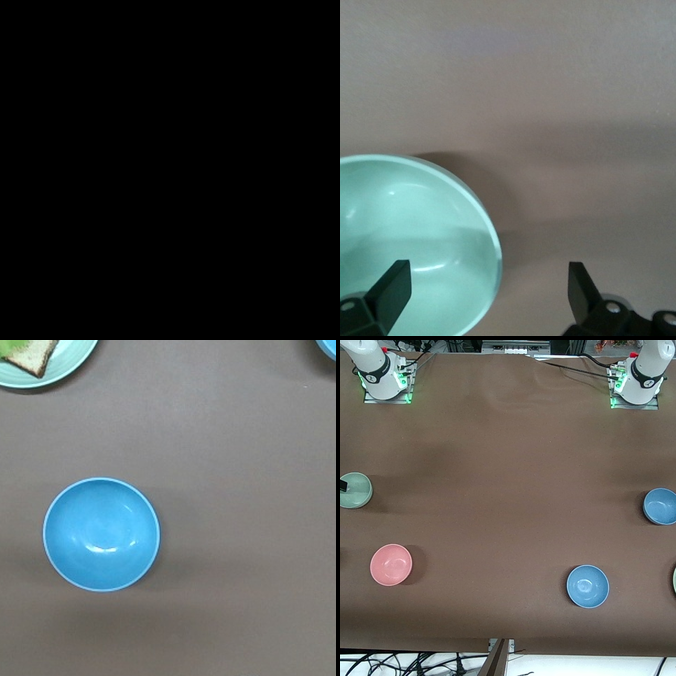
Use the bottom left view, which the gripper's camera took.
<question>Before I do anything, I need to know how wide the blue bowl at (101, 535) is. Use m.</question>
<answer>0.138</answer>
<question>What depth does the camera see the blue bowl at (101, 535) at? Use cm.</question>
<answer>53.8</answer>
